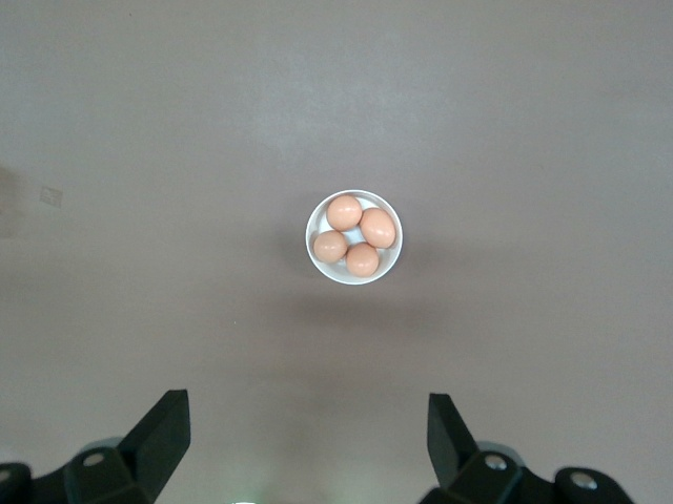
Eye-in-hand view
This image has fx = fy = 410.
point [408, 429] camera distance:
24in.
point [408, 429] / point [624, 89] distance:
21in.
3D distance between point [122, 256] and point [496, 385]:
22in.
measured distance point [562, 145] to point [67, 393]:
31in.
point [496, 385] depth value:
23in.
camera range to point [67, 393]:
24in.
